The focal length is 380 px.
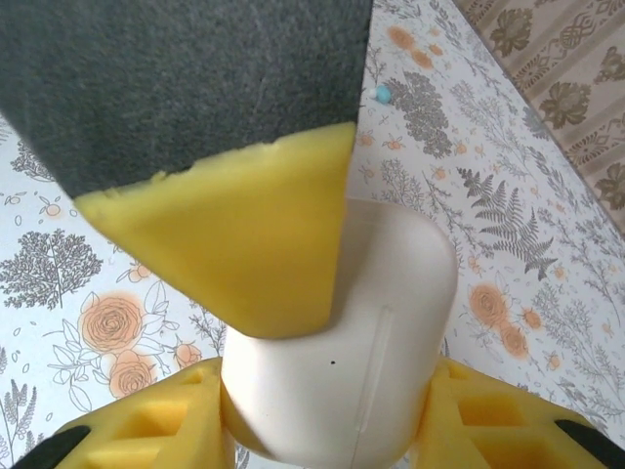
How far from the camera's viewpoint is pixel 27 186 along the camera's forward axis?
28.6 centimetres

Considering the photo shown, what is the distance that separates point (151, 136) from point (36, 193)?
0.308 metres

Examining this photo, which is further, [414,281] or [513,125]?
[513,125]

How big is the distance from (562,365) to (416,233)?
41.9 centimetres

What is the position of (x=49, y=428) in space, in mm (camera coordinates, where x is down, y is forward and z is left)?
(121, 235, 166)

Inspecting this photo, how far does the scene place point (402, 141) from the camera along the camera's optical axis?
0.437 meters

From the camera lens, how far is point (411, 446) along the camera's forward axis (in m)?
0.068

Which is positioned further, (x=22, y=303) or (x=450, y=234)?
(x=450, y=234)

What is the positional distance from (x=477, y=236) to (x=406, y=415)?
0.382 m

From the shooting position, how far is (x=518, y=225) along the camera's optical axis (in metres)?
0.447

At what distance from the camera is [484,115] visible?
50.9cm

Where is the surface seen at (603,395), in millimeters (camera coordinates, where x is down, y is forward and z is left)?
(166, 390, -298)

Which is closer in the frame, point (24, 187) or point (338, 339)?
point (338, 339)

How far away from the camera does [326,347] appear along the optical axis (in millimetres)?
68

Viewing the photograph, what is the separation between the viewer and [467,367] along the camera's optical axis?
0.270 ft

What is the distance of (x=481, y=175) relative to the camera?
0.460 meters

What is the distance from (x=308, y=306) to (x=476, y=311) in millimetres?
359

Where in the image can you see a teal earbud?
(383, 94)
